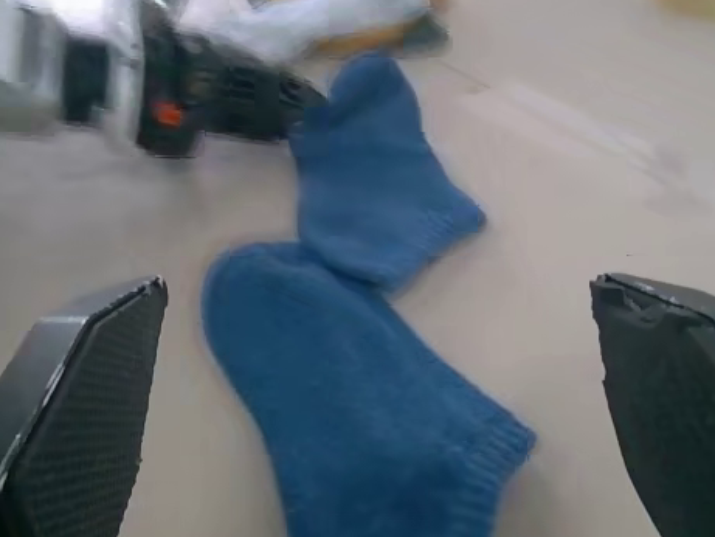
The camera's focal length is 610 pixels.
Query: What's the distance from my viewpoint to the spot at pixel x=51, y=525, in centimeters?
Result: 6.2 cm
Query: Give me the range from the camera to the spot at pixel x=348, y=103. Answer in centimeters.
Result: 34.9 cm
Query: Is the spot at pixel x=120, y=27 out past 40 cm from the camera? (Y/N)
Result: N
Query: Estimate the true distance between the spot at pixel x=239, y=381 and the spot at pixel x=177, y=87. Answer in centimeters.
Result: 15.4 cm
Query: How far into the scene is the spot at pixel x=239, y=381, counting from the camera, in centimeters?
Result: 23.6 cm
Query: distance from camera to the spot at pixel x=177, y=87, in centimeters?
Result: 29.7 cm
